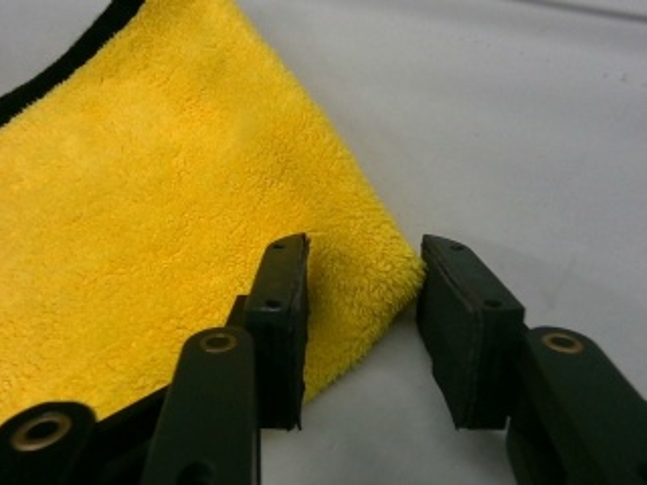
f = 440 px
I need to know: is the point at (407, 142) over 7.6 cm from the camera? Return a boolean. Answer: True
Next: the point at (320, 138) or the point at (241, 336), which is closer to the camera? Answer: The point at (241, 336) is closer to the camera.
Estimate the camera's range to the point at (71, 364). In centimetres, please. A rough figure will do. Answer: It's roughly 10 cm from the lens.
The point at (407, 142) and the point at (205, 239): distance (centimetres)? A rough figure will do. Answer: It's about 7 cm.
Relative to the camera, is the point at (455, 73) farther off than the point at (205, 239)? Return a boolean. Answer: True
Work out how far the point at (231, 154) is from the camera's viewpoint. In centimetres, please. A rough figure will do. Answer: That's 13 cm.
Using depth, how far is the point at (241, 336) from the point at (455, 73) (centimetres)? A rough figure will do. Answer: ~12 cm
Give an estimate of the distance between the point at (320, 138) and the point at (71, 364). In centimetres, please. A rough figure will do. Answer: About 8 cm.
